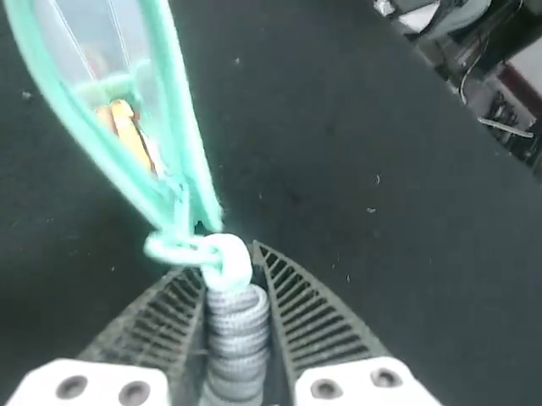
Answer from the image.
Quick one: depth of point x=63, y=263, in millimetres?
roughly 278 mm

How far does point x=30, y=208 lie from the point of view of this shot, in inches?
roughly 11.1 in

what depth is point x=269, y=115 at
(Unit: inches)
roughly 14.7 in

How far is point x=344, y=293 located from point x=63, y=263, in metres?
roughly 0.228 m

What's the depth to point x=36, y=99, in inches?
roughly 12.1 in

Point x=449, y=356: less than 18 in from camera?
yes

